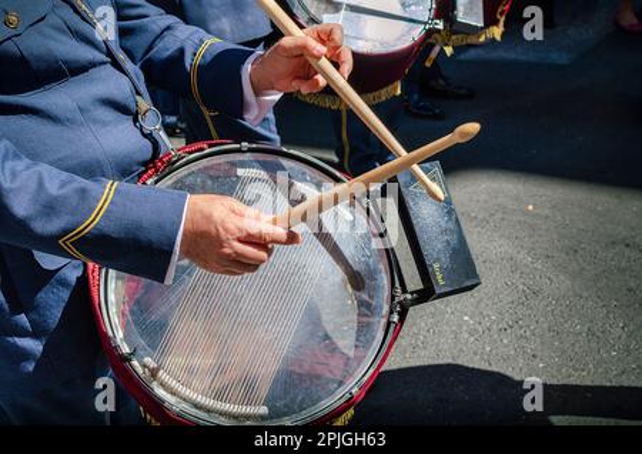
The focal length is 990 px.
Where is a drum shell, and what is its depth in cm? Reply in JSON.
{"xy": [144, 390], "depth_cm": 116.3}
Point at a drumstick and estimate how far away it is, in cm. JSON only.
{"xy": [371, 179], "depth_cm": 107.5}
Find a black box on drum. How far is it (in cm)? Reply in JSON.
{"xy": [434, 239], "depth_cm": 129.4}
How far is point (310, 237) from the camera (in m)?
1.297
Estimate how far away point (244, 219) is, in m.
1.081
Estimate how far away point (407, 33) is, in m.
1.693
